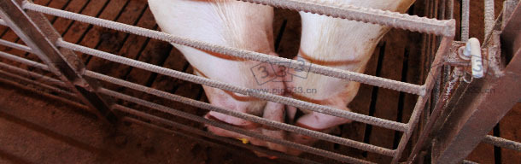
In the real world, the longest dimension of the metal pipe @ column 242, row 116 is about 0.744 m.
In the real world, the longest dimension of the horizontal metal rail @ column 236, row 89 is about 0.766 m.
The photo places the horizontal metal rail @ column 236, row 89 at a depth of 1.103 m.
